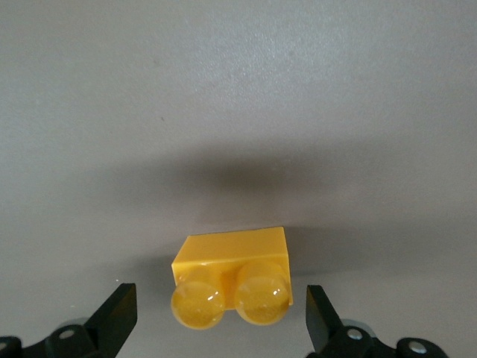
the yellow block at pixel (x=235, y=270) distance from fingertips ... 20 millimeters.
